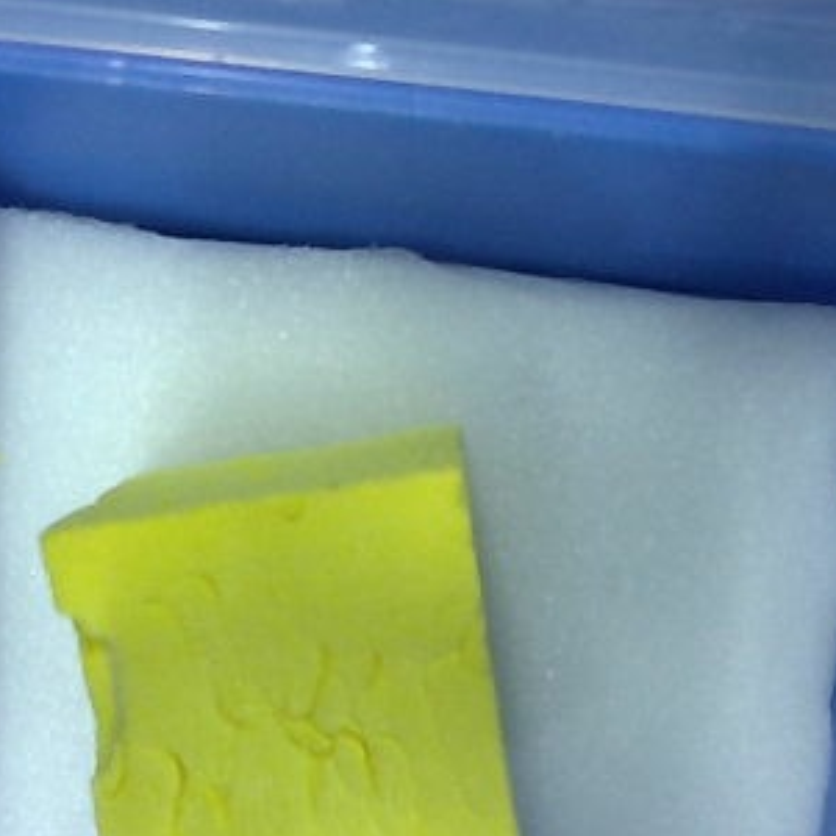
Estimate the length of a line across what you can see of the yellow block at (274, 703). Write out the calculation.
Real size: about 5.7 cm
Edges: (96, 732), (491, 669)
Size in the image = sqrt((491 - 96)^2 + (732 - 669)^2) = 400 px
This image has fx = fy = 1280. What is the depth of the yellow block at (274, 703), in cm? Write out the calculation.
Distance = focal length * real size / size in the image = 1280 * 5.7 / 400 = 18.2 cm
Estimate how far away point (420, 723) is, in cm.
18.5
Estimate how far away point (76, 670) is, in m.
0.230
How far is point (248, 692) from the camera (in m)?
0.184
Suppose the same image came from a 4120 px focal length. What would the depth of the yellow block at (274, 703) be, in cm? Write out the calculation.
Distance = focal length * real size / size in the image = 4120 * 5.7 / 400 = 58.7 cm
